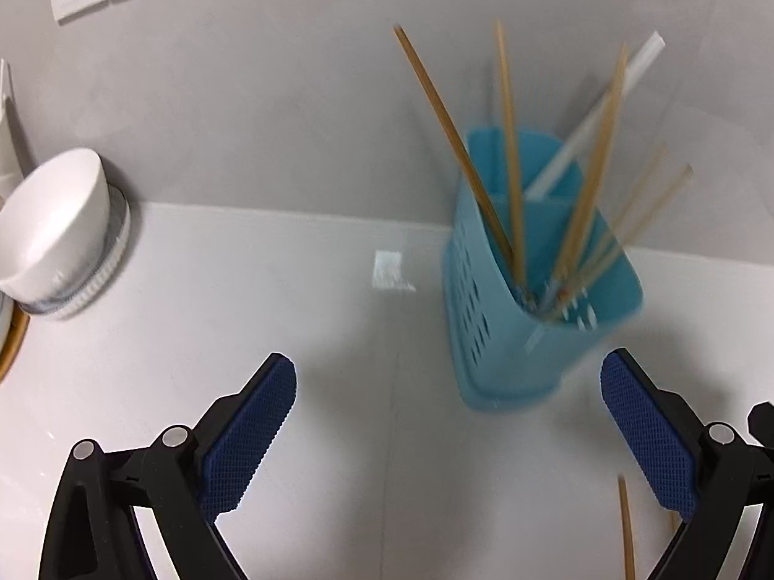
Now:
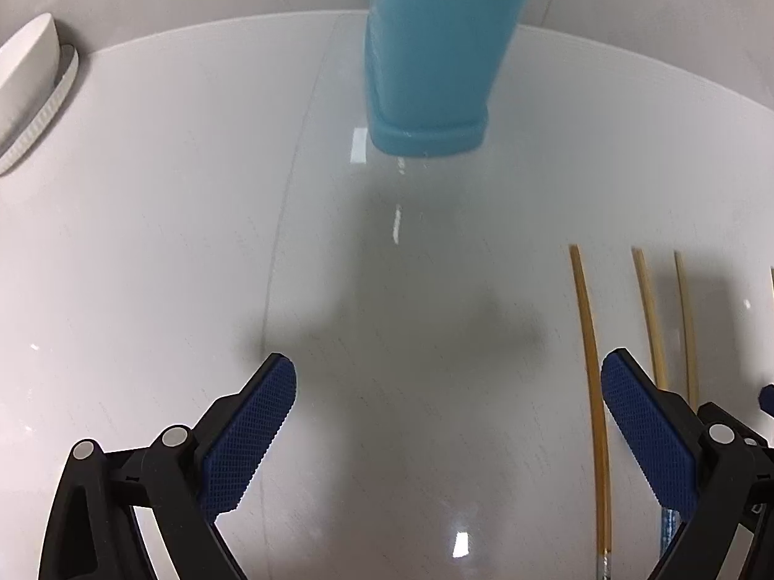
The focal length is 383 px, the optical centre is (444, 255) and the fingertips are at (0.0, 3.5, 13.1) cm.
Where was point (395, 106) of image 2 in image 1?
[487, 379]
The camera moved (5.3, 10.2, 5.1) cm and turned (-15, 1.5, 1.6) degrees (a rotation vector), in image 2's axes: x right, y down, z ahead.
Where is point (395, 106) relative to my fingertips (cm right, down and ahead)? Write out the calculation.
Same point in image 1: (487, 379)
Lens distortion: too large to triangulate
Estimated depth ≈ 20.5 cm
Right of the camera ≈ -2.8 cm
Down from the camera ≈ -8.5 cm
From the fingertips = (right, down, depth) - fingertips = (-2.8, -8.5, 20.5) - (0.0, 3.5, 13.1) = (-2.8, -12.0, 7.4) cm
If I closed now, would that point be between the fingertips? no
